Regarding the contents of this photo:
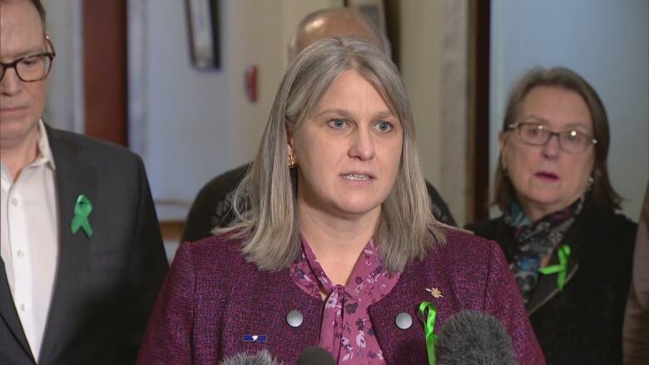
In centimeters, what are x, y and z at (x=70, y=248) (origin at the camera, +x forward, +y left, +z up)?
(541, 60, -16)

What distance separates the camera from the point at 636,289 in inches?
219

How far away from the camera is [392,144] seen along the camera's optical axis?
14.9ft

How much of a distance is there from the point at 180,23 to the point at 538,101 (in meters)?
10.3

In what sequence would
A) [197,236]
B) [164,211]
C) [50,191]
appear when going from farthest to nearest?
[164,211] → [197,236] → [50,191]

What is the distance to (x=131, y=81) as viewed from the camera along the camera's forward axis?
16.6 m

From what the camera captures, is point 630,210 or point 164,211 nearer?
point 630,210

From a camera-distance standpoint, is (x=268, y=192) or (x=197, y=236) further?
(x=197, y=236)

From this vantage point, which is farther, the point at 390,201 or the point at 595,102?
the point at 595,102

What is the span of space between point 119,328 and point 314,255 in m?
1.09

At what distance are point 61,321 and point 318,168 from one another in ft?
3.51

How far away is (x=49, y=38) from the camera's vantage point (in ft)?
18.6

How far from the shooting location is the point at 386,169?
177 inches

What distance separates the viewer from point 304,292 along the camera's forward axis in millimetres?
4574

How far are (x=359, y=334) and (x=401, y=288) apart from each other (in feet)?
0.62

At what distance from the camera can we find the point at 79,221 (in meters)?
5.45

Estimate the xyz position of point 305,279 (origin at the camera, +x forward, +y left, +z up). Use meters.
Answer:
(4.62, 0.04, -0.20)

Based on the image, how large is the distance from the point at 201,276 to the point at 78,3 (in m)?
11.2

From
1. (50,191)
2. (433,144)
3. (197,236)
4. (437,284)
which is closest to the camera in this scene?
(437,284)

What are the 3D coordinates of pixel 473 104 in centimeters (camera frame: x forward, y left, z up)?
(858, -56, 29)

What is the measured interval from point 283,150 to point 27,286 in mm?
897

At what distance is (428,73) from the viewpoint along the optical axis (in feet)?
30.1

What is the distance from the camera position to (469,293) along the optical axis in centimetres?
458
